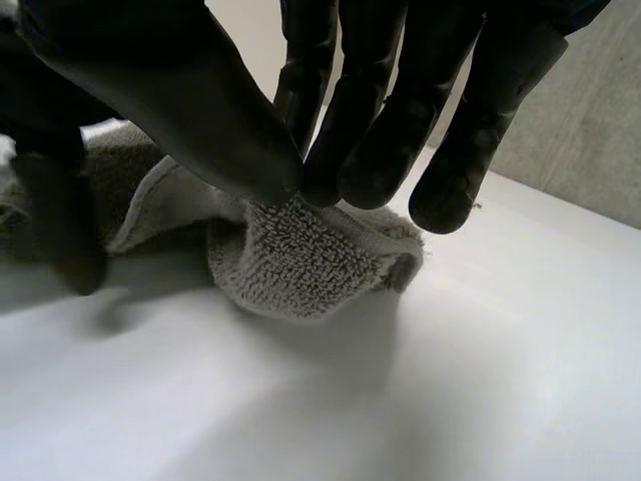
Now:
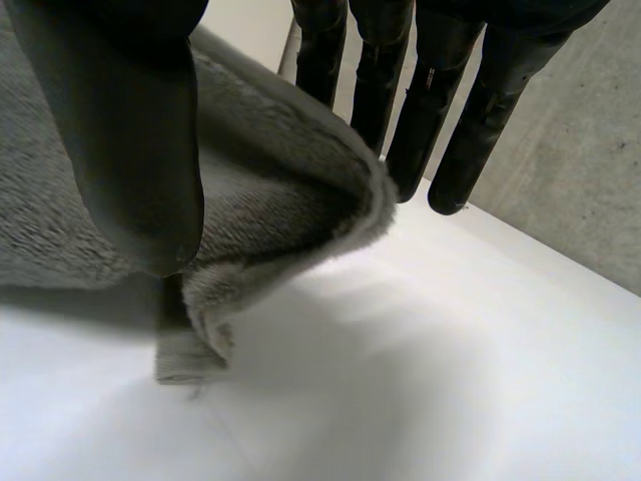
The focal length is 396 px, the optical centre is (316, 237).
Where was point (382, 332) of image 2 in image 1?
[492, 328]
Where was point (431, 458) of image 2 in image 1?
[559, 422]
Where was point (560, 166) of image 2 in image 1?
[607, 139]
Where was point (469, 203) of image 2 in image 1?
[519, 183]
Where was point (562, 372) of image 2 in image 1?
out of view
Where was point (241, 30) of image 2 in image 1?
[275, 46]
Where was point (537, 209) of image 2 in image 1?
[587, 182]
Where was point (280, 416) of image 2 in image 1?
[448, 404]
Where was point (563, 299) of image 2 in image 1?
[628, 270]
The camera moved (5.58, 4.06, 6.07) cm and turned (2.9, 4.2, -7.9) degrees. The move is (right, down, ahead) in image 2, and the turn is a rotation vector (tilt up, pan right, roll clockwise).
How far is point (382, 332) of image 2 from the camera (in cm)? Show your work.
Match in image 1: (492, 328)
Lens distortion: small
Corrected for the turn = (492, 328) rotated by (-2.9, -4.2, 7.9) degrees = (445, 368)
Parallax in x = 445 - 382 = 63 px
Pixels from centre = 445 - 316 = 129 px
Depth = (focal length * move right - pixels from centre * move ahead) / parallax = (396 * 5.58 - 129 * 6.07) / 63 = (2209.68 - 783.03) / 63 = 1426.65 / 63 = 22.6 cm
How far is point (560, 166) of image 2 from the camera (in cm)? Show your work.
Match in image 1: (607, 139)
Lens distortion: small
Corrected for the turn = (607, 139) rotated by (-2.9, -4.2, 7.9) degrees = (571, 201)
Parallax in y = 201 - 166 = 35 px
Pixels from centre = 201 - 237 = -36 px
Depth = (focal length * move down - pixels from centre * move ahead) / parallax = (396 * 4.06 - (-36) * 6.07) / 35 = (1607.76 - (-218.52)) / 35 = 1826.28 / 35 = 52.2 cm
